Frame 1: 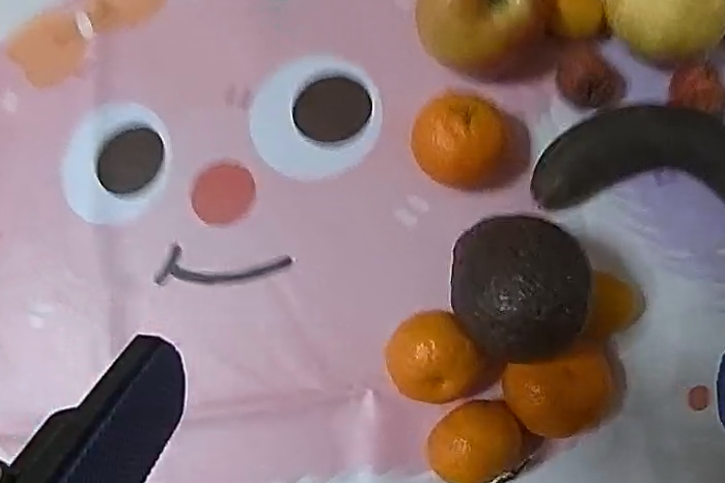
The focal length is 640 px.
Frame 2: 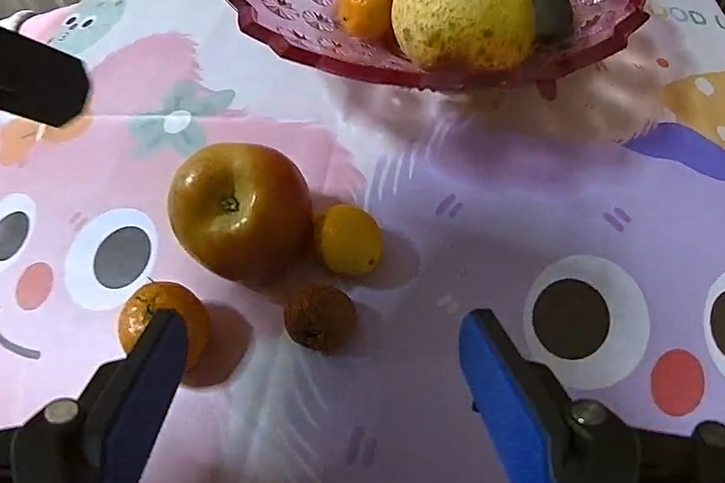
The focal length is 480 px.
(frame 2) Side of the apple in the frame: left.
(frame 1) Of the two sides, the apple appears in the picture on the right.
